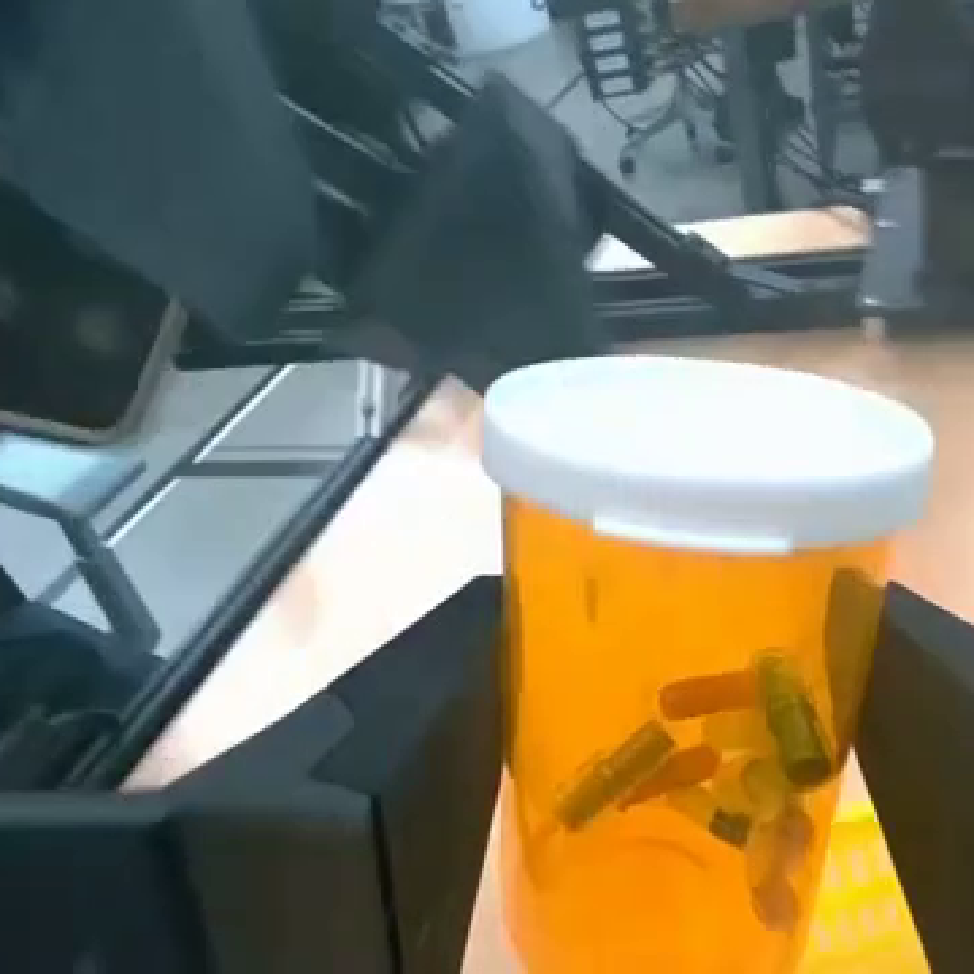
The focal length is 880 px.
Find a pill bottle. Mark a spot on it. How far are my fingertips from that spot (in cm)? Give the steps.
Where the fingertips would meet: at (673, 634), depth: about 10.9 cm
Pill bottle: at (704, 637), depth: about 8.0 cm
Ahead = object depth - fingertip depth = 8.0 - 10.9 = -2.9 cm
Right of the fingertips: about 0.0 cm
Down from the fingertips: about -0.5 cm
Distance = sqrt(ahead^2 + right^2 + down^2) = sqrt((-2.9)^2 + 0.0^2 + (-0.5)^2) = 2.9 cm
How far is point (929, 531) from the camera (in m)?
0.392
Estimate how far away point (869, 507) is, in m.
0.083
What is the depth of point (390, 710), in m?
0.071
